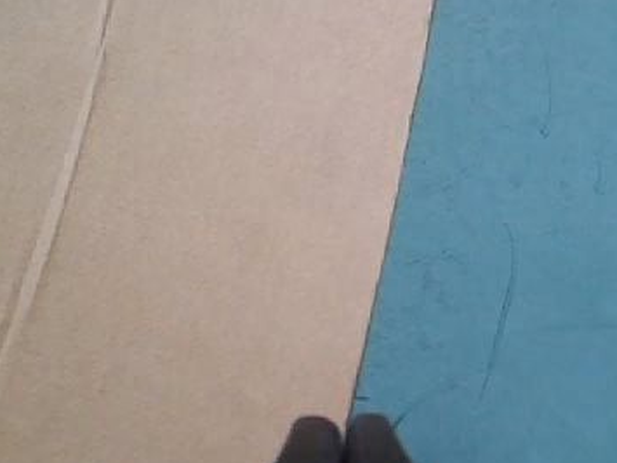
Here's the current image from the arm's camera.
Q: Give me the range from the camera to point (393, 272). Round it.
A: 25 centimetres
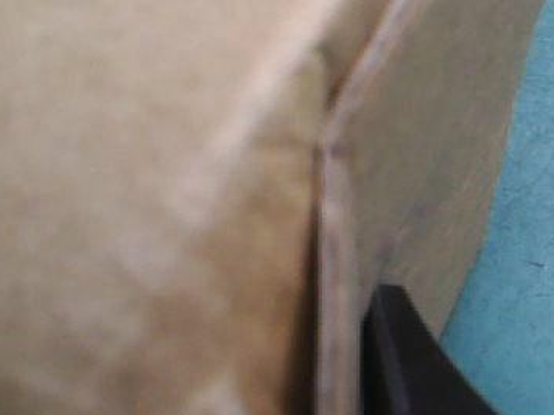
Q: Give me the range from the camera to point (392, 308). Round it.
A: 11 centimetres
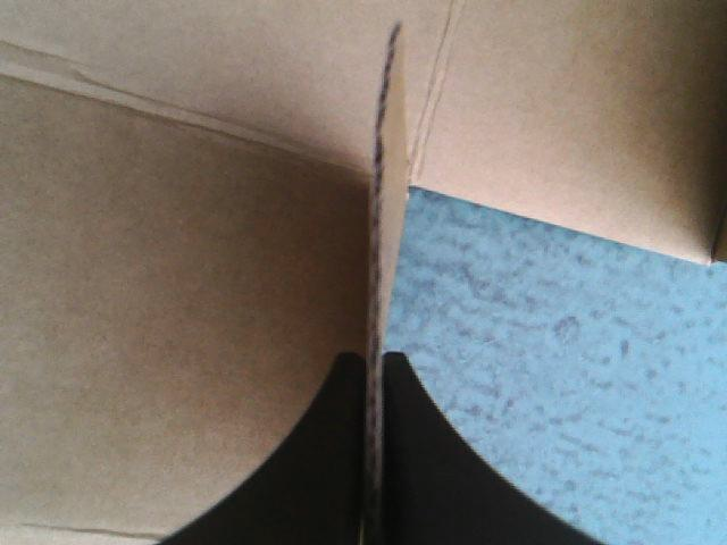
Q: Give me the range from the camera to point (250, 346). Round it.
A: 16 centimetres
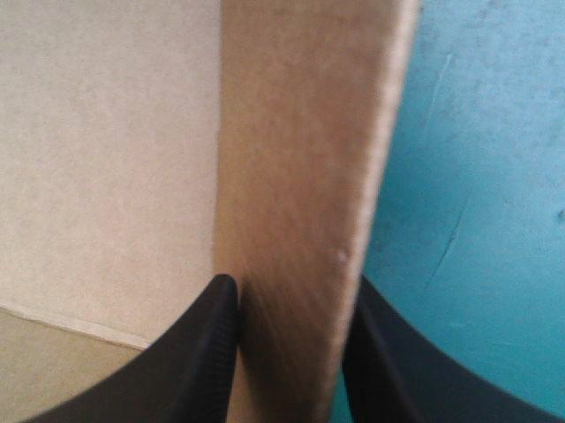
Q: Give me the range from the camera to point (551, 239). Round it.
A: 16 centimetres
